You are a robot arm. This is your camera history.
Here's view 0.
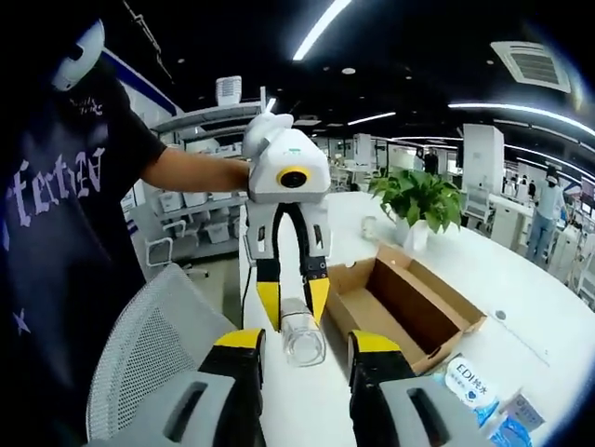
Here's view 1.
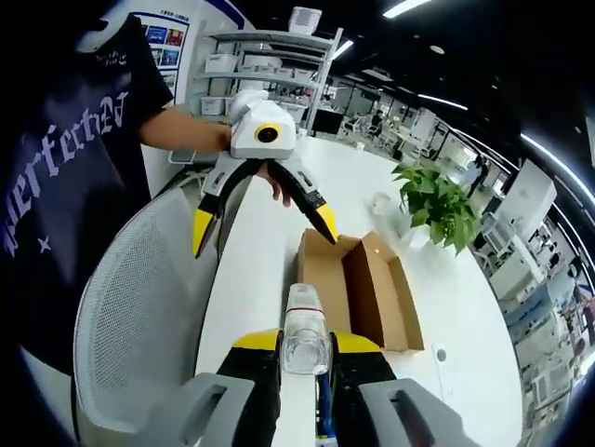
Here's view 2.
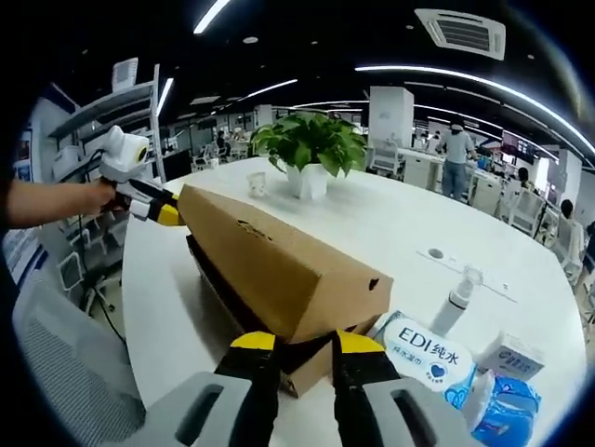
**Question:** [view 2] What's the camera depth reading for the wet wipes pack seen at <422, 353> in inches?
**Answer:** The camera is 5.7 inches from the wet wipes pack seen at <422, 353>.

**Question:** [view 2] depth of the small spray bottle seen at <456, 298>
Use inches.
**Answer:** Approximately 6.9 inches.

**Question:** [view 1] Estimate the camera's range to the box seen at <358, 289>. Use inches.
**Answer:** It's about 17.7 inches away.

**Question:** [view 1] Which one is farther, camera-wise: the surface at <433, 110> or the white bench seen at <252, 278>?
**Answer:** The farther one is the surface at <433, 110>.

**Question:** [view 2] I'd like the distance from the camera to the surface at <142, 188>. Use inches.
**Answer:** It's roughly 9.1 inches from the lens.

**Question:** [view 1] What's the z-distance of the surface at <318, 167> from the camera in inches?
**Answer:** Approximately 39.7 inches.

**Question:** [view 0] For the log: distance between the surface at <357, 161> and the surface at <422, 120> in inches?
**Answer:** It's about 102.6 inches.

